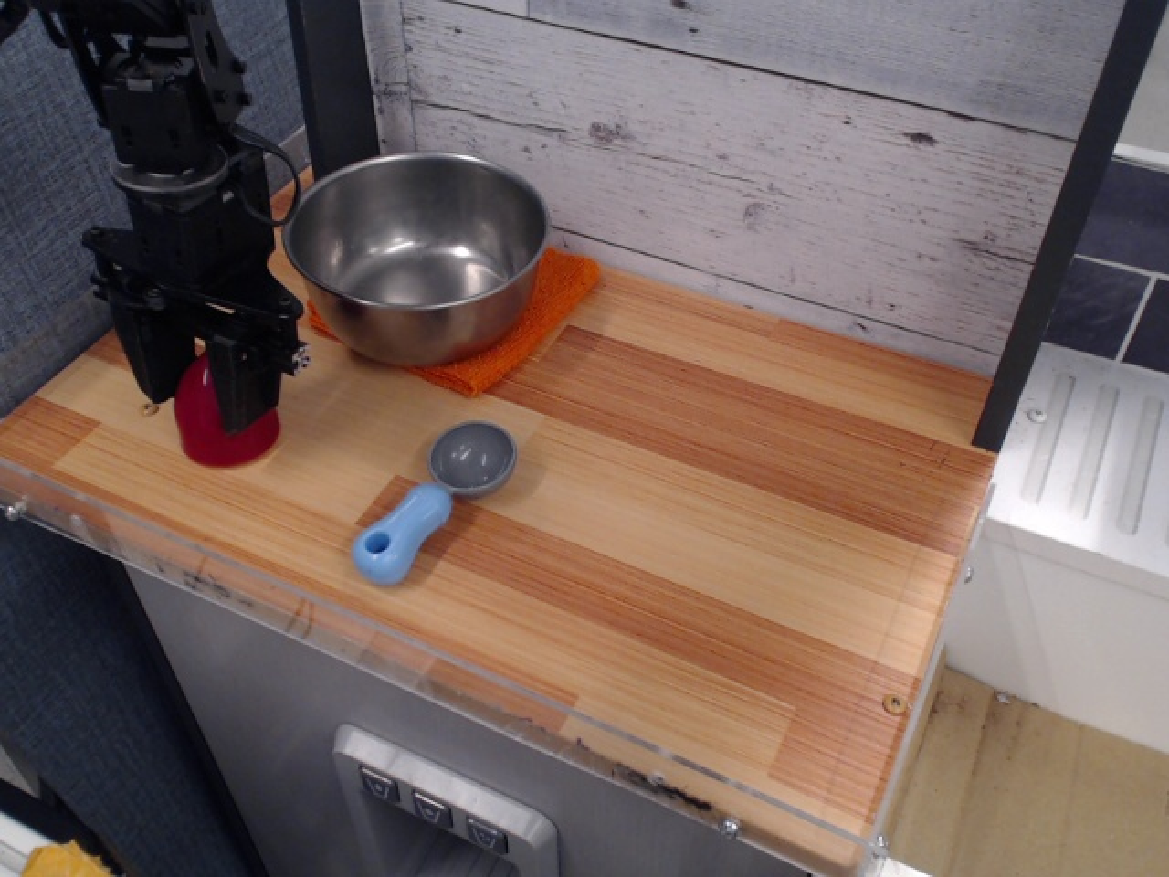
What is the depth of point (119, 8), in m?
0.328
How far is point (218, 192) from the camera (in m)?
0.407
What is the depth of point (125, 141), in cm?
38.3
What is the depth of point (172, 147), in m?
0.383
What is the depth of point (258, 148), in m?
0.422
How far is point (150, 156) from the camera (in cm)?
38.6
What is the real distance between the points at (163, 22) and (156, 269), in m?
0.104
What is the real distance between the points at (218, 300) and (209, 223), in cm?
2.8
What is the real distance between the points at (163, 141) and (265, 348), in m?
0.083
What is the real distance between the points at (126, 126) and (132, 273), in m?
0.067
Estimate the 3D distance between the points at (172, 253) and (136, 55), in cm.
6.9
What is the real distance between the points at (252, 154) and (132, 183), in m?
0.049
